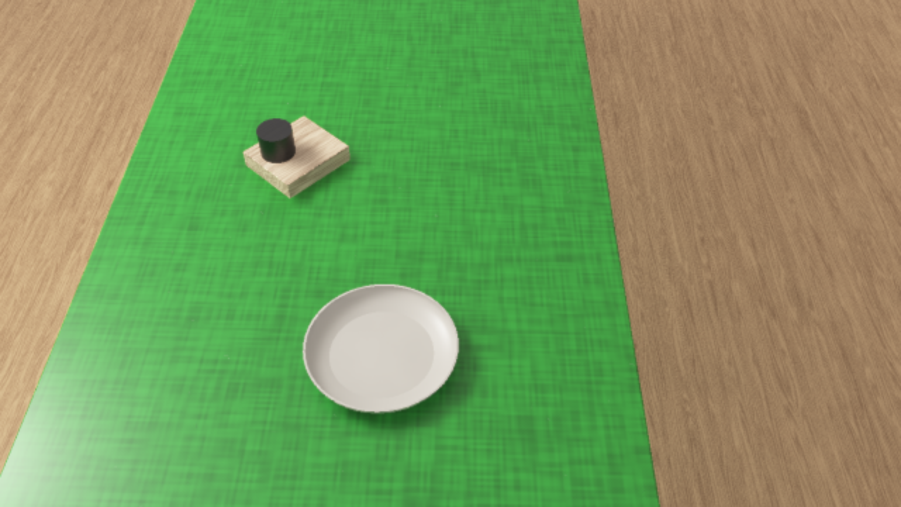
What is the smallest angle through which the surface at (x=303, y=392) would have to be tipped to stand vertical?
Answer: 90 deg
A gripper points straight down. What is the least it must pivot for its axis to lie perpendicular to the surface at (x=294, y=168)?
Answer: 1 deg
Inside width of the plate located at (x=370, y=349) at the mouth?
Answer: 13 cm
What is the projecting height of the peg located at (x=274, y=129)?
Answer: 3 cm
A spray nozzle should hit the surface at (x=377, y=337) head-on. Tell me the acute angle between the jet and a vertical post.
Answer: 0 deg
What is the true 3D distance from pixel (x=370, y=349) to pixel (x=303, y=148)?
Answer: 26 cm
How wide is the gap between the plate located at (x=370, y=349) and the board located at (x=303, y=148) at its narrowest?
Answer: 15 cm
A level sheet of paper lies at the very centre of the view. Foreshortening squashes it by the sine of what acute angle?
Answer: 48 deg
